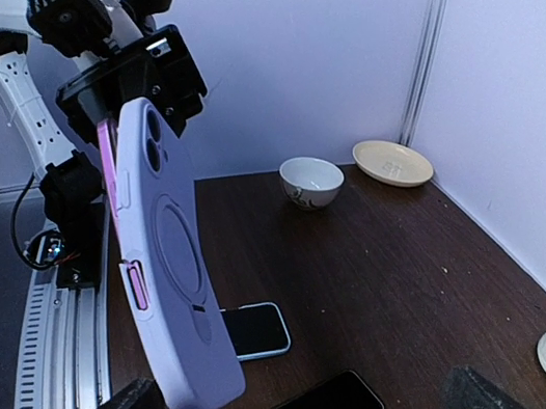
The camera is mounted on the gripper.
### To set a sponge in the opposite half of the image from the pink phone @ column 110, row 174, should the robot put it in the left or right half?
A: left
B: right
B

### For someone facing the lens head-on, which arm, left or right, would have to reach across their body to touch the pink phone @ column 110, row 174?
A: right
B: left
B

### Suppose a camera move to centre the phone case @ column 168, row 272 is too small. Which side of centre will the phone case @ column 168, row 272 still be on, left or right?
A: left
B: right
A

